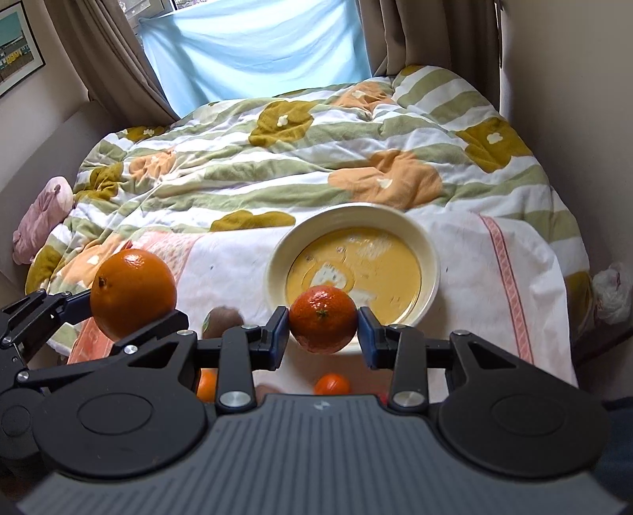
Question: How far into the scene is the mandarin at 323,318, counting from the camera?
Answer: 12.8 cm.

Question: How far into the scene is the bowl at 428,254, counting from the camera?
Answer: 31.4 cm.

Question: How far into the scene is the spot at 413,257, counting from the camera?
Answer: 33.8 cm.

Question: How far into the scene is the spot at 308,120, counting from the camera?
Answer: 88.2 cm.

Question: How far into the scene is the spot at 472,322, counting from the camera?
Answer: 27.8 cm.

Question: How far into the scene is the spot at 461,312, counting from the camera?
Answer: 28.9 cm.

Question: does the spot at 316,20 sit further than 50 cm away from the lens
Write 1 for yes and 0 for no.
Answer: 1

